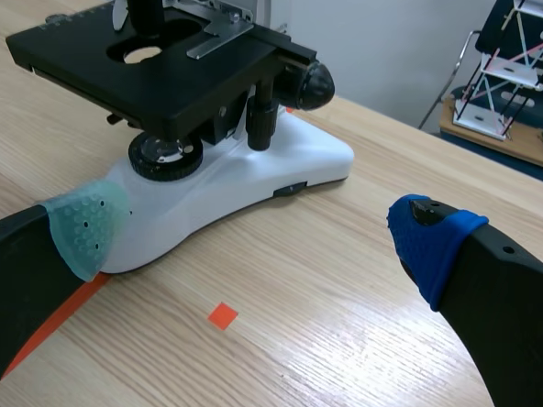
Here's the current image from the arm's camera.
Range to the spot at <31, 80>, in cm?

~51.2 cm

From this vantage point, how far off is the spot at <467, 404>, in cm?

~28.4 cm

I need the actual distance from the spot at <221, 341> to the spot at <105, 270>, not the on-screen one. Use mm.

~118 mm

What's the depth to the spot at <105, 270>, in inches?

~12.4 in

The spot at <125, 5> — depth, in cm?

~26.3 cm

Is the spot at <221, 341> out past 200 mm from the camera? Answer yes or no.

Yes

